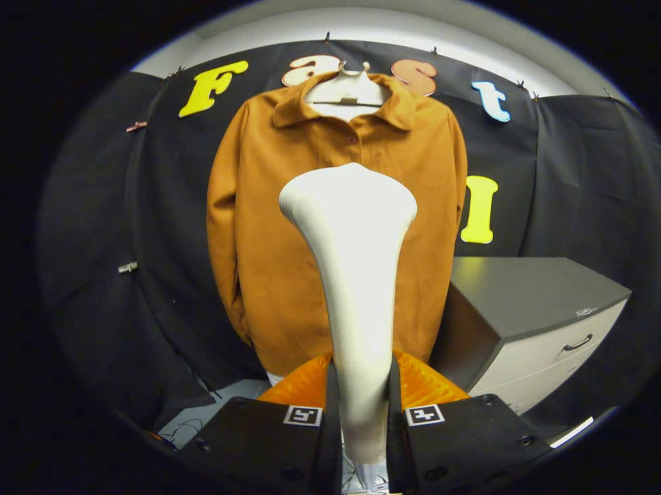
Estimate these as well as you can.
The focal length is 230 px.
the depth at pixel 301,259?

Seen from the camera, pixel 301,259 lies at a depth of 341 millimetres.

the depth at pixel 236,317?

Seen from the camera, pixel 236,317 lies at a depth of 399 millimetres.

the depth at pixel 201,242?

Seen from the camera, pixel 201,242 lies at a depth of 696 millimetres.

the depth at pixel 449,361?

Seen from the camera, pixel 449,361 lies at a depth of 296 millimetres.

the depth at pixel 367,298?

Seen from the camera, pixel 367,298 lies at a depth of 108 millimetres.

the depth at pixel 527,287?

Seen from the camera, pixel 527,287 lies at a depth of 284 millimetres.

